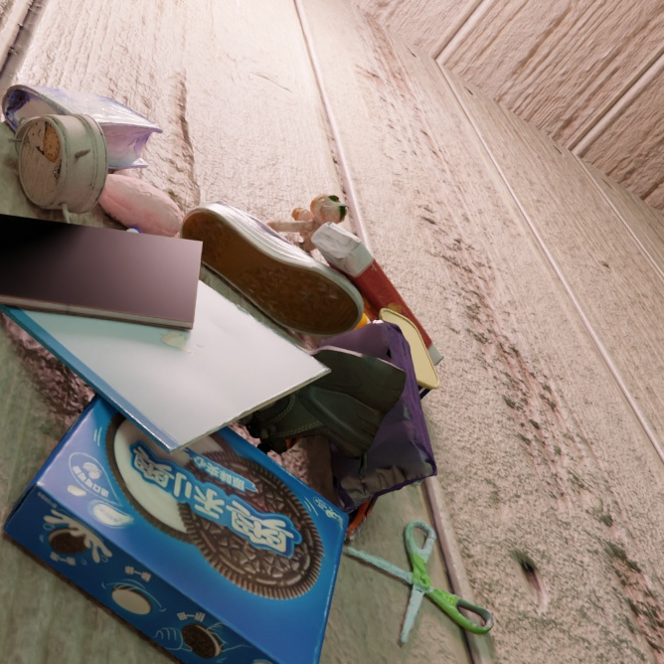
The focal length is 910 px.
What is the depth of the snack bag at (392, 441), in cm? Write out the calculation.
Edge pixels: (352, 329), (388, 492)
Actual size ≈ 16.3 cm
Size in pixels = √((388 − 352)² + (492 − 329)²) = 167 px
Distance = focal length × actual size ÷ size in pixels = 910 × 16.3 ÷ 167 = 88.8 cm
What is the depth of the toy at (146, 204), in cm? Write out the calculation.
Edge pixels: (101, 191), (183, 221)
Actual size ≈ 9.8 cm
Size in pixels = √((183 − 101)² + (221 − 191)²) = 87 px
Distance = focal length × actual size ÷ size in pixels = 910 × 9.8 ÷ 87 = 102.5 cm
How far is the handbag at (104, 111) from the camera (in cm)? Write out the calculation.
Edge pixels: (4, 93), (144, 148)
Actual size ≈ 17.7 cm
Size in pixels = √((144 − 4)² + (148 − 93)²) = 150 px
Distance = focal length × actual size ÷ size in pixels = 910 × 17.7 ÷ 150 = 107.4 cm
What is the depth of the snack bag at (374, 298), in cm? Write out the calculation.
Edge pixels: (324, 224), (436, 363)
Actual size ≈ 21.4 cm
Size in pixels = √((436 − 324)² + (363 − 224)²) = 179 px
Distance = focal length × actual size ÷ size in pixels = 910 × 21.4 ÷ 179 = 108.8 cm
